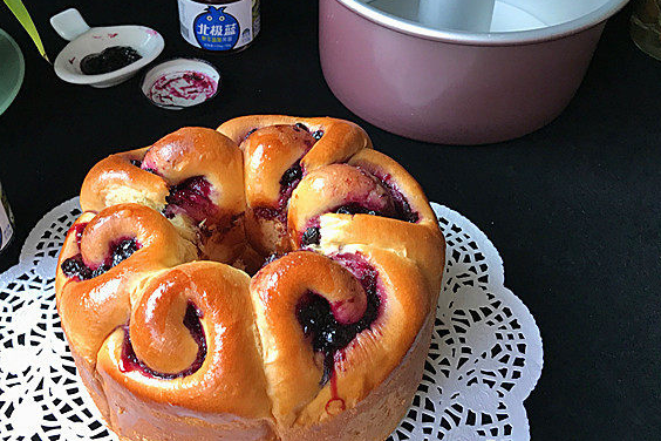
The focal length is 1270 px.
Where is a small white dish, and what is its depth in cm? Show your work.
Location: (99, 43)
Edges: (63, 47), (162, 49)
Size in pixels = sqrt((162 - 63)^2 + (49 - 47)^2) = 99 px
Real size: about 6.3 cm
Depth = focal length * real size / size in pixels = 1270 * 6.3 / 99 = 80.8 cm
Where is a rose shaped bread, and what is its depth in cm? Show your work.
Location: (253, 298)
Edges: (77, 358), (440, 231)
Size in pixels = sqrt((440 - 77)^2 + (358 - 231)^2) = 385 px
Real size: about 17.7 cm
Depth = focal length * real size / size in pixels = 1270 * 17.7 / 385 = 58.4 cm
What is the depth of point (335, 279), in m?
0.566
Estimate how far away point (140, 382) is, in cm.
56.7
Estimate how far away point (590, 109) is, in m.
0.796
